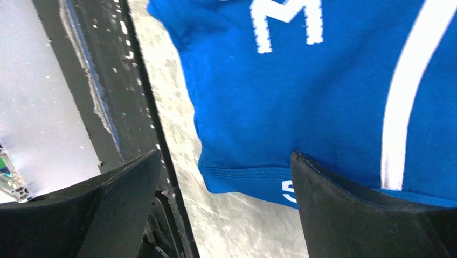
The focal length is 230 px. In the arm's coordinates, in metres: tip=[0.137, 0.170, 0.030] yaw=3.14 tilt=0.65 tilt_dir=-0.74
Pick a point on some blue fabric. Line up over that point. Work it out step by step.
Blue fabric: pixel (294, 99)
Going straight down, the gripper lands at: (237, 144)
Gap right in the picture ~ 0.036 m
Gap up in the picture ~ 0.038 m
Picture right, in the arm's axes = (cos(yaw), sin(yaw)) = (cos(3.14), sin(3.14)) = (-1.000, 0.002)
Picture up, in the arm's axes = (-sin(yaw), cos(yaw)) = (-0.002, -1.000)
Move = gap right * picture right + gap up * picture up = 0.036 * (-1.000, 0.002) + 0.038 * (-0.002, -1.000) = (-0.036, -0.038) m
Goal = tip + move = (0.137, 0.170) + (-0.036, -0.038) = (0.101, 0.132) m
Distance to move = sqrt((-0.036)**2 + (-0.038)**2) = 0.052 m
Lined up already (within 0.02 m)? 0.052 >= 0.02, so no
